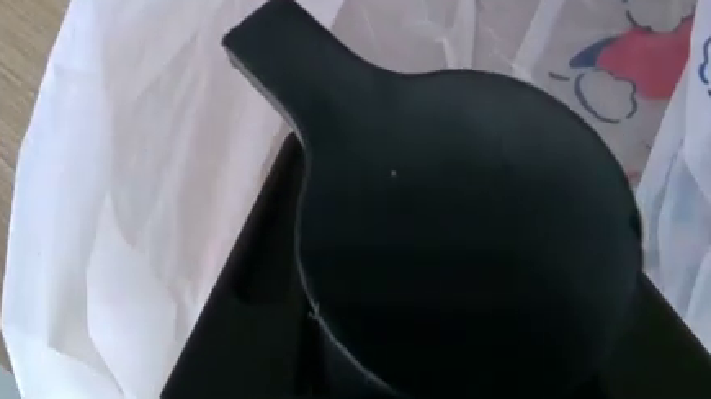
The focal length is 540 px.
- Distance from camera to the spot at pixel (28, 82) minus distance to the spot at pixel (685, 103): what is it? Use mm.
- approximately 74 mm
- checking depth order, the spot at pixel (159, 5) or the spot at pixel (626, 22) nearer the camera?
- the spot at pixel (159, 5)
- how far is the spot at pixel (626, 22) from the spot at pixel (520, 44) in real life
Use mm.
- approximately 44 mm
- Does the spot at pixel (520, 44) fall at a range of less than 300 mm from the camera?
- yes
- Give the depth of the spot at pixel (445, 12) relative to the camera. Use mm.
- approximately 230 mm
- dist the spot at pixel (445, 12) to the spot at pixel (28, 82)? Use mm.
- approximately 210 mm
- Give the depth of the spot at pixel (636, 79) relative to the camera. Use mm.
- approximately 213 mm
